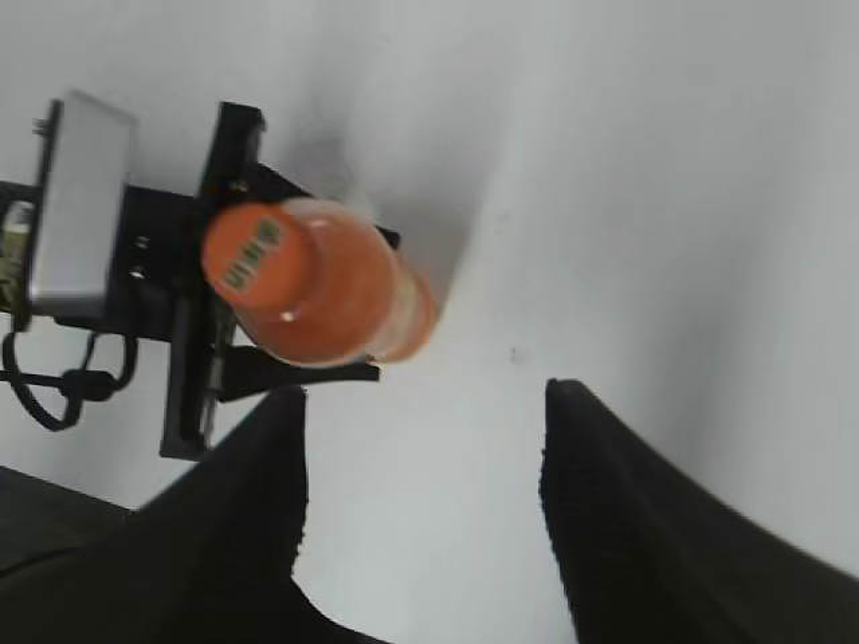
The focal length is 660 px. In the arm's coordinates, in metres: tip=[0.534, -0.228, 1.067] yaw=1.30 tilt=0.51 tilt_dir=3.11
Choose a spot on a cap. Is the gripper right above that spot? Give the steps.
Cap: pixel (258, 259)
Going straight down, the gripper lands at: (477, 370)
Offset right in the picture: about -0.053 m
Offset up in the picture: about 0.040 m
Picture right, in the arm's axes = (cos(yaw), sin(yaw)) = (cos(1.30), sin(1.30)) = (0.267, 0.964)
Picture up, in the arm's axes = (-sin(yaw), cos(yaw)) = (-0.964, 0.267)
Move = offset right * picture right + offset up * picture up = -0.053 * (0.267, 0.964) + 0.040 * (-0.964, 0.267) = (-0.053, -0.040) m
New position = tip + move = (0.534, -0.228) + (-0.053, -0.040) = (0.481, -0.268) m
Length of the move = sqrt((-0.053)^2 + (-0.040)^2) = 0.066 m
Lined up (within 0.02 m)? 0.066 >= 0.02, so no
